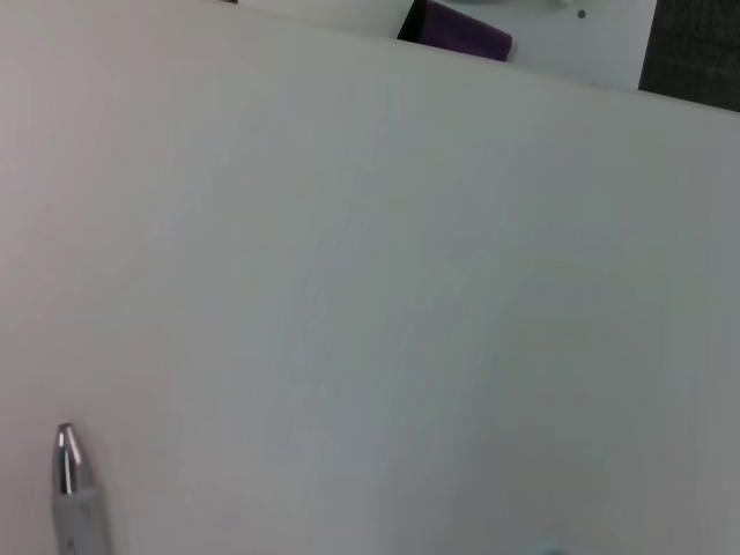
<question>What's nearer the camera in this picture, point column 716, row 47 or point column 182, row 298?</question>
<answer>Point column 182, row 298.</answer>
<question>Point column 183, row 100 — depth?</question>
<answer>18.3 cm.</answer>
<question>Quick sanity check: point column 89, row 527 more than 10 cm out from the camera? Yes or no?</question>
<answer>Yes.</answer>
<question>I want to know how far point column 110, row 72 is from the camera.</question>
<answer>18.3 cm.</answer>
<question>Need depth of point column 453, row 513 from the camera.</question>
<answer>18.4 cm.</answer>
<question>Estimate the distance from the camera to point column 72, row 401.</question>
<answer>18.2 cm.</answer>
